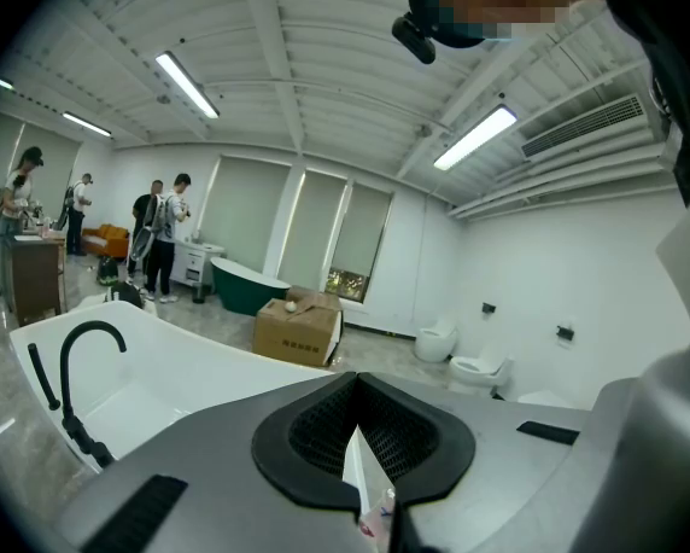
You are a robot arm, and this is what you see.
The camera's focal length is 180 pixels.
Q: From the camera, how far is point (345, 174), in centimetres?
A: 290 cm.
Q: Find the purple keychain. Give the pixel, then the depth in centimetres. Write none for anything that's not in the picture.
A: none
